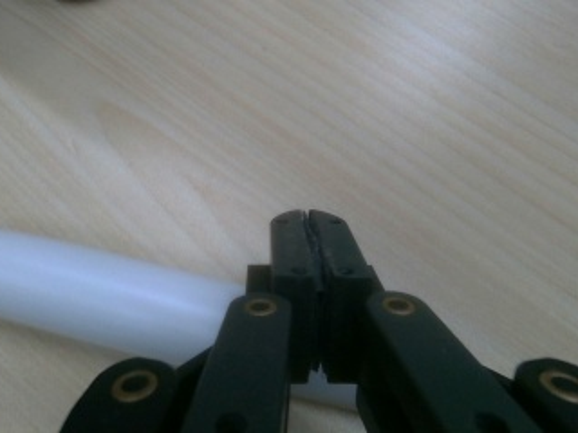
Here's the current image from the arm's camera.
Q1. Along the viewing direction, how far away is the spot at <412, 101>, in cm? Return JSON.
A1. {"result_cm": 17.3}

Q2. Estimate how far from the lens the spot at <392, 354> is. (Unit: cm) Return JSON.
A2. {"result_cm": 6.2}

Q3. Estimate depth: the spot at <302, 215>. (Unit: cm) Return JSON.
A3. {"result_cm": 11.1}

Q4. please estimate depth for the spot at <394, 29>
(Unit: cm) Return JSON.
A4. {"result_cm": 18.9}

Q5. Find the depth of the spot at <24, 381>. (Unit: cm) Return JSON.
A5. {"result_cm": 11.2}

Q6. In the actual world, the spot at <24, 381> is how far from the spot at <412, 101>, in cm? Return JSON.
A6. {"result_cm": 17.6}

